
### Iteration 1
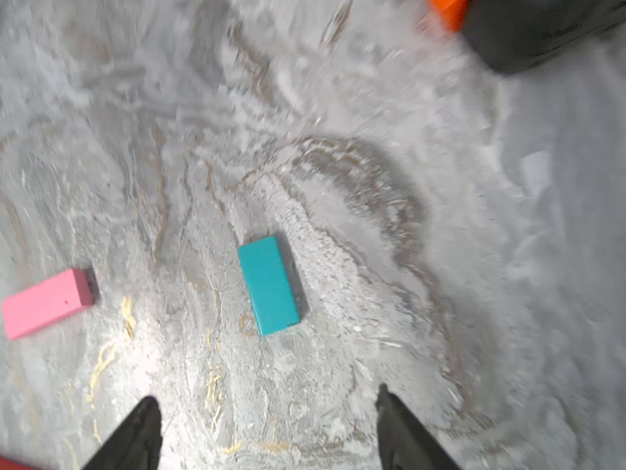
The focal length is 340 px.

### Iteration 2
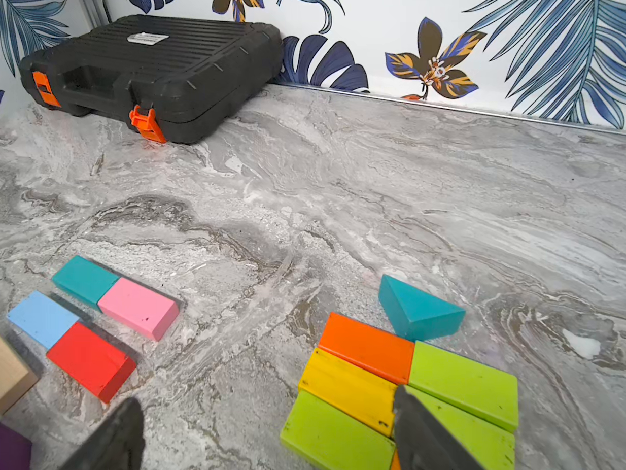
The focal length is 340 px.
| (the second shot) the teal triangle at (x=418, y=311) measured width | 34 mm. |
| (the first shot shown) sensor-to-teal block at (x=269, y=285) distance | 235 mm. |
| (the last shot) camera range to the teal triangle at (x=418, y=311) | 235 mm. |
